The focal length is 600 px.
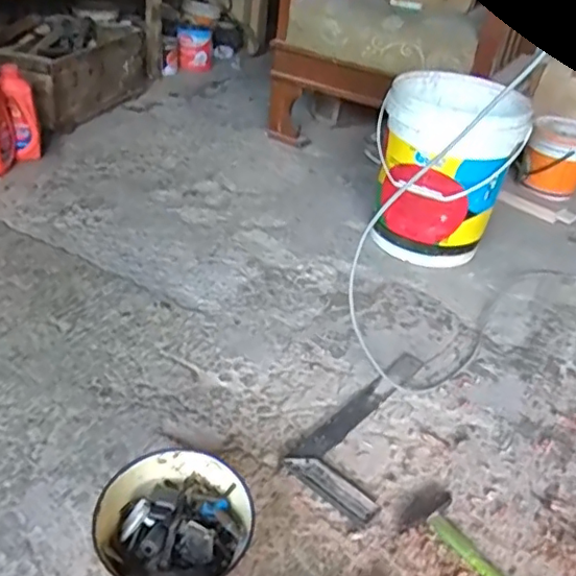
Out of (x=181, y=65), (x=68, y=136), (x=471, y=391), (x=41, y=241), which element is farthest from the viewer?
(x=181, y=65)

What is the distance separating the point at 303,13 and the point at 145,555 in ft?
5.076

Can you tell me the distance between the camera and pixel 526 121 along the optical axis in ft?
4.055

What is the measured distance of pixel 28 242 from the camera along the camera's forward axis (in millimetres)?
1304

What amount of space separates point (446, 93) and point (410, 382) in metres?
0.765

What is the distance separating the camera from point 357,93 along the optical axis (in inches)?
71.37

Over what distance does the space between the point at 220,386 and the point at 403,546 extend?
0.386m

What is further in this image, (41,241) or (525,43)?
(525,43)

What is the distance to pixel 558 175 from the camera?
1717 millimetres

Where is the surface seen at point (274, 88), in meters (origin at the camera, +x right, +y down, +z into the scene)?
(-0.041, -0.630, 1.898)

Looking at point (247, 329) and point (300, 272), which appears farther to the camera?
point (300, 272)

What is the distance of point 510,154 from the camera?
1245mm

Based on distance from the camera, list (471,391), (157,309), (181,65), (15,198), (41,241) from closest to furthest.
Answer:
1. (471,391)
2. (157,309)
3. (41,241)
4. (15,198)
5. (181,65)

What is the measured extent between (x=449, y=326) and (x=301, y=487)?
0.512 metres

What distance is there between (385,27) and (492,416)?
109.1 centimetres

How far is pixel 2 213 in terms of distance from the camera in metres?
1.395

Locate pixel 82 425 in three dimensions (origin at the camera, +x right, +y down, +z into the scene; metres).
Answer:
(-0.308, 0.206, 0.905)

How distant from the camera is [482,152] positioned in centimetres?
125.6

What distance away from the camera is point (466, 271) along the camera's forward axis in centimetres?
141.3

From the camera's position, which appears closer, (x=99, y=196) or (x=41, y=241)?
(x=41, y=241)

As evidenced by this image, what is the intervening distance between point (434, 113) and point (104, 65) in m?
1.153

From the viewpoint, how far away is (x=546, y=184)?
1.735m

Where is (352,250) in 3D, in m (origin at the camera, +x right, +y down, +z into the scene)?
(0.152, -0.088, 1.430)
